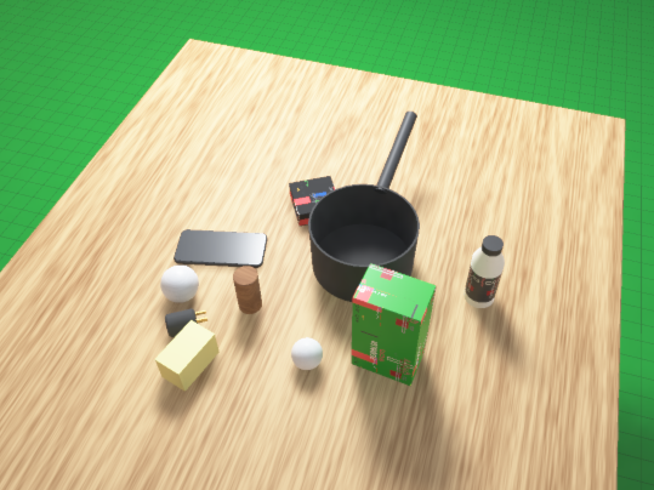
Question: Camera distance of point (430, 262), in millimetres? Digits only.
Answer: 1081

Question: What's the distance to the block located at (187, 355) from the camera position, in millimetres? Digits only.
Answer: 922

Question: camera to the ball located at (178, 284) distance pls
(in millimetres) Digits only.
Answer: 999

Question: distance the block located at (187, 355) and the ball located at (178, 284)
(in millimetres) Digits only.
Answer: 124

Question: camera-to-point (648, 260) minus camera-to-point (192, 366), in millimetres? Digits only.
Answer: 1057

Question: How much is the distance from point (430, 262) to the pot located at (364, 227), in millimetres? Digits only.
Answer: 129

